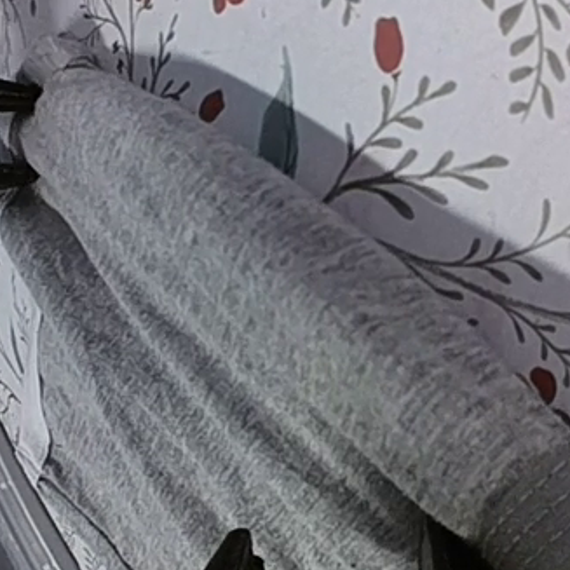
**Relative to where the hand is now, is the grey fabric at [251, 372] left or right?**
Left.

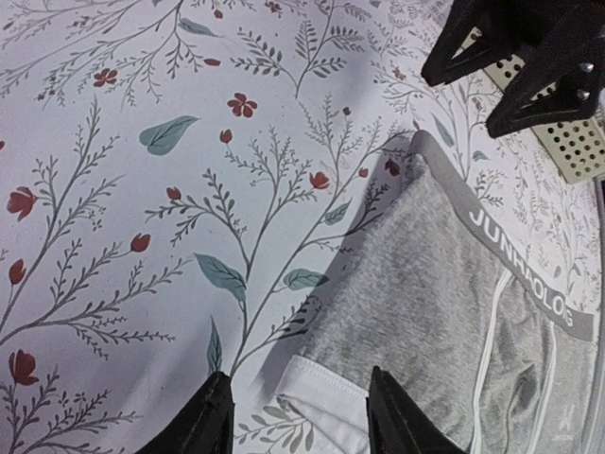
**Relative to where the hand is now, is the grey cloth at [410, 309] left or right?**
Right.

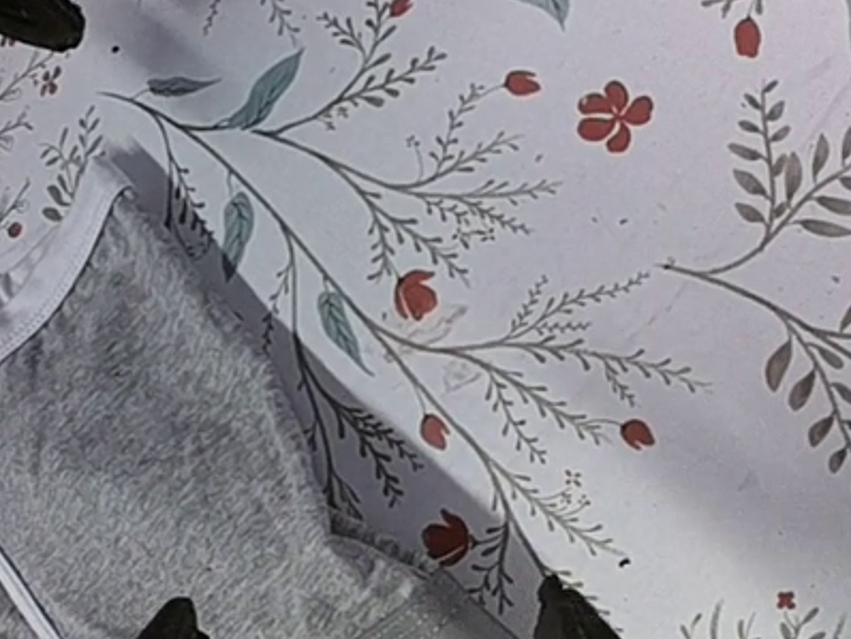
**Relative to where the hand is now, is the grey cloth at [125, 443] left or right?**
Left.

